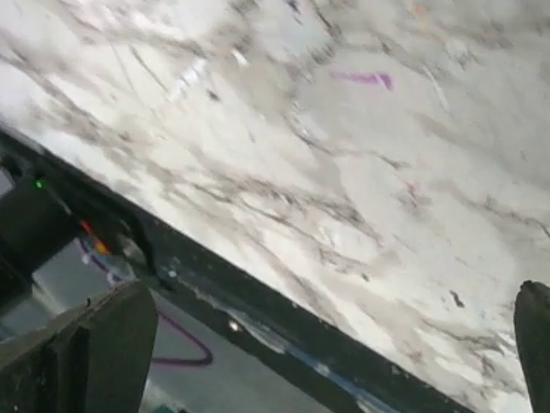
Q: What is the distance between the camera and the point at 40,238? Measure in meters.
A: 0.52 m
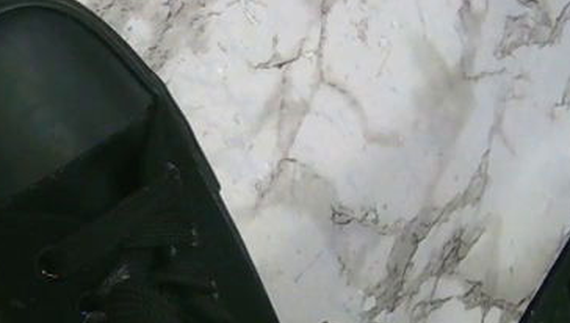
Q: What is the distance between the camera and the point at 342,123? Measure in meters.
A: 0.31 m
